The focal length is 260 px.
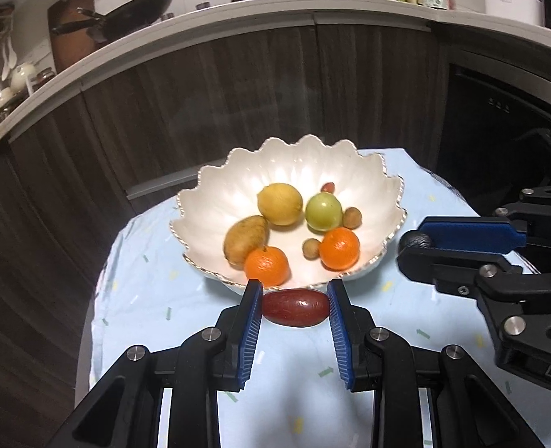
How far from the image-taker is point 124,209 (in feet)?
2.220

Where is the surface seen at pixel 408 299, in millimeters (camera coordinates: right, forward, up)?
(141, 238, -81)

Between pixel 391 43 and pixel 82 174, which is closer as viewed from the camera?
pixel 391 43

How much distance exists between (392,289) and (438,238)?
156 millimetres

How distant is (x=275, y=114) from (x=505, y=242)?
1.978ft

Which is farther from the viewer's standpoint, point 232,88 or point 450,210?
point 232,88

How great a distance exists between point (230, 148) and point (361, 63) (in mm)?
412

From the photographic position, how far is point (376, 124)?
66.4cm

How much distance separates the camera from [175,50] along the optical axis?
44.7cm

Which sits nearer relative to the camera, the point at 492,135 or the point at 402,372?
the point at 402,372

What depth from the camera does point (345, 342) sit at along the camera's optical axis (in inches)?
3.05

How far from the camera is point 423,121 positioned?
2.216ft

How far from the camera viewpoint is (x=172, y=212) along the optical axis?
42.1cm

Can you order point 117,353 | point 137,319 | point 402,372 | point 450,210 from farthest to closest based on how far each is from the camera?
point 450,210 → point 137,319 → point 117,353 → point 402,372

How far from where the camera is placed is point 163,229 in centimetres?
38.7

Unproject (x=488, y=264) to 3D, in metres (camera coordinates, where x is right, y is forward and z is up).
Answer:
(0.080, 0.071, -0.016)

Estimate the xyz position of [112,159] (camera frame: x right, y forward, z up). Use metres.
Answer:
(-0.443, 0.574, 0.171)

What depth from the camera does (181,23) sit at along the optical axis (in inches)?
15.46

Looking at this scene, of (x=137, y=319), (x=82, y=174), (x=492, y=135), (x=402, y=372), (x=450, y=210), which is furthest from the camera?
(x=82, y=174)

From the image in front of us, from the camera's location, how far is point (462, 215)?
0.295m

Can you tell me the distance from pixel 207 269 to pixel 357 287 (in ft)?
0.526

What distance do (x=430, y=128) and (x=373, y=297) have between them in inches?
28.36

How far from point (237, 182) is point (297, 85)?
0.339 metres
